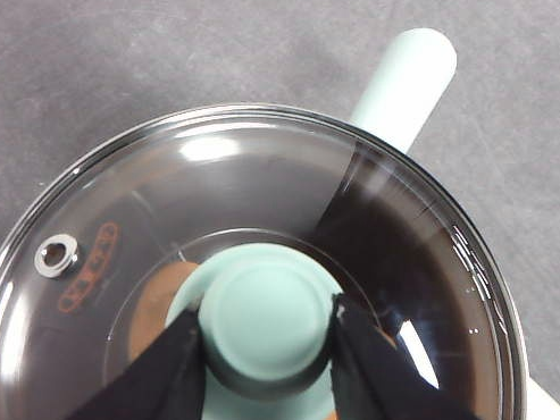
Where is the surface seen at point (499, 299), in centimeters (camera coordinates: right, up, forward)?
(6.7, -2.7, 16.0)

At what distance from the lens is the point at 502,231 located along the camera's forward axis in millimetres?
330

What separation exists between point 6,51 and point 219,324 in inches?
12.65

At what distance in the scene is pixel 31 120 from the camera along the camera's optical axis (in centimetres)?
32.7

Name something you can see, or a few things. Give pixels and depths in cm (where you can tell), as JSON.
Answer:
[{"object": "orange-brown potato", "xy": [159, 304], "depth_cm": 16.1}, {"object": "glass", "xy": [236, 179]}]

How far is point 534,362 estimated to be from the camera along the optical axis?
0.302 metres

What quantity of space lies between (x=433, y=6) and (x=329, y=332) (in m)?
0.352

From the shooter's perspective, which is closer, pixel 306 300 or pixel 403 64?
pixel 306 300

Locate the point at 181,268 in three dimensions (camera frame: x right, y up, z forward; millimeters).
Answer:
(-32, -19, 166)

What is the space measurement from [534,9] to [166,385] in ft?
1.386

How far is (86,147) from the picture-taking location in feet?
1.060

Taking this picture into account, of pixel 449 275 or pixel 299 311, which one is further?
pixel 449 275

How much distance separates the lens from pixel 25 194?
30.8 cm

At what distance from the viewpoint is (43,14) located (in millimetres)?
357

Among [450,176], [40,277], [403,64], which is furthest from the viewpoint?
[450,176]

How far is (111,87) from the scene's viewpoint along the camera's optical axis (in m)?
0.341

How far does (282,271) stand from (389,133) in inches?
4.45

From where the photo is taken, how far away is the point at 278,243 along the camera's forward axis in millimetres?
175
